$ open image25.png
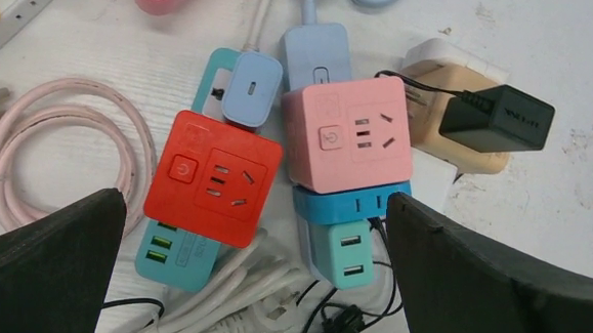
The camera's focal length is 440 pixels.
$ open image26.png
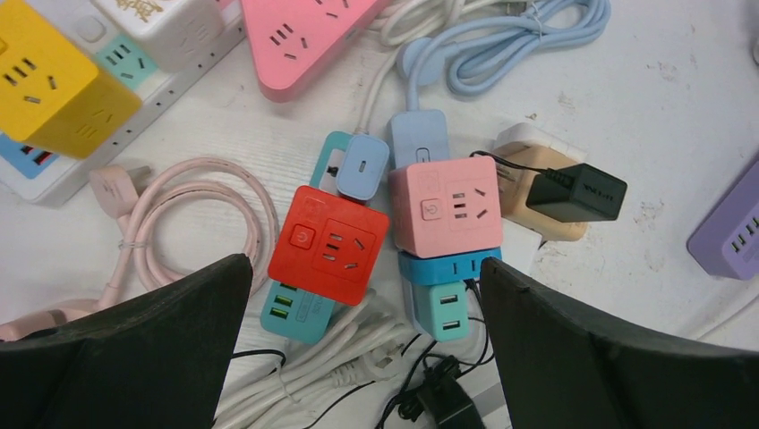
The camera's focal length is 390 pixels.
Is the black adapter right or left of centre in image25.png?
Right.

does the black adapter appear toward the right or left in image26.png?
Right.

